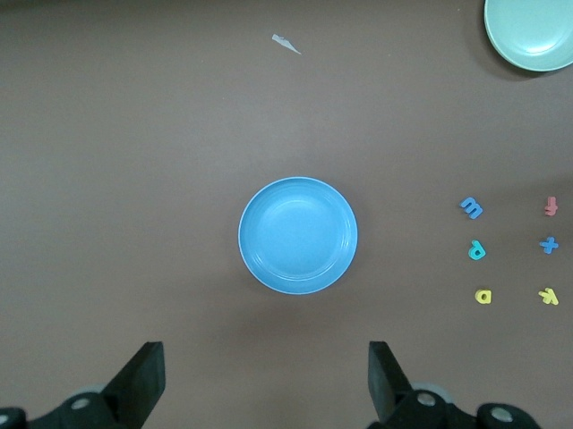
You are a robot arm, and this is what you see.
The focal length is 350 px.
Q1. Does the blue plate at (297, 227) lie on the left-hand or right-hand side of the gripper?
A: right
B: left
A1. A

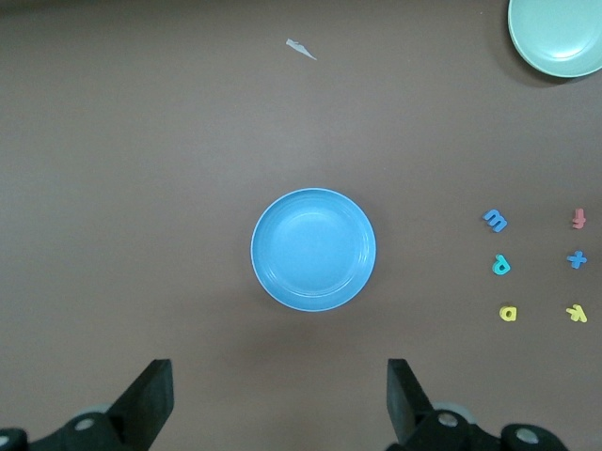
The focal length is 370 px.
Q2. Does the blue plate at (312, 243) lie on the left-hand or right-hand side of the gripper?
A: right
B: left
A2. A

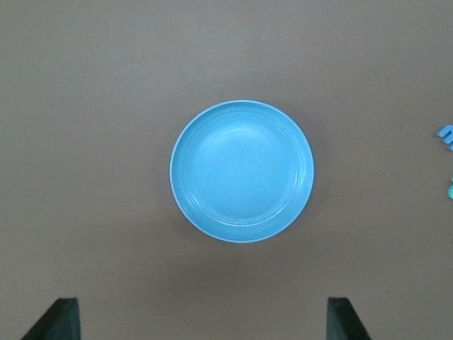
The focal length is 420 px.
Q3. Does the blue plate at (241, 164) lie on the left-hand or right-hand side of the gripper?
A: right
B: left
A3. A

